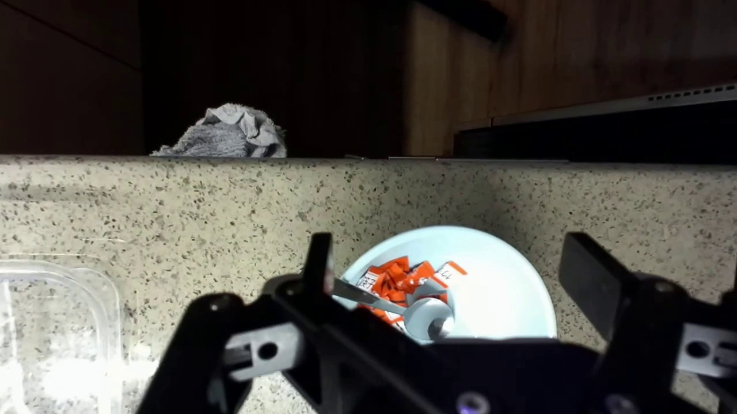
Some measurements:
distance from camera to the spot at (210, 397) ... 8 cm.
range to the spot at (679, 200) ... 41 cm.
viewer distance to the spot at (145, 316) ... 34 cm.
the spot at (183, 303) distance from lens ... 34 cm.
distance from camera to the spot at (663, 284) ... 12 cm.
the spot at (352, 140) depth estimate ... 118 cm.
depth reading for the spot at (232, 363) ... 10 cm.
